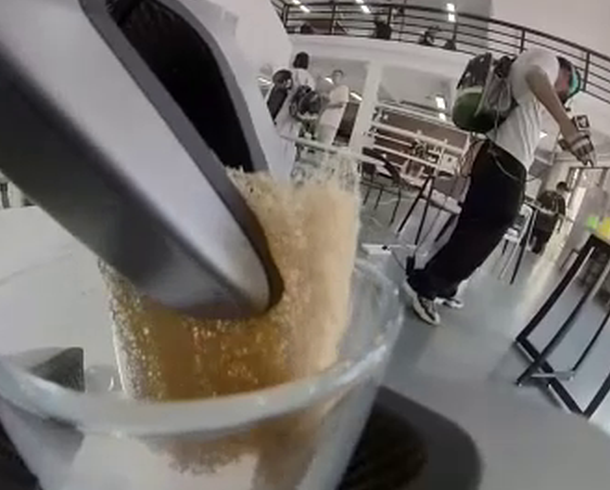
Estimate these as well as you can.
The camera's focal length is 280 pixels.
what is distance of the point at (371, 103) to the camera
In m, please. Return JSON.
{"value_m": 5.42}

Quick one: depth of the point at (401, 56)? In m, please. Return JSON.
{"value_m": 4.92}

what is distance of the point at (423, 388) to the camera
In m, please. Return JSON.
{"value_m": 1.10}

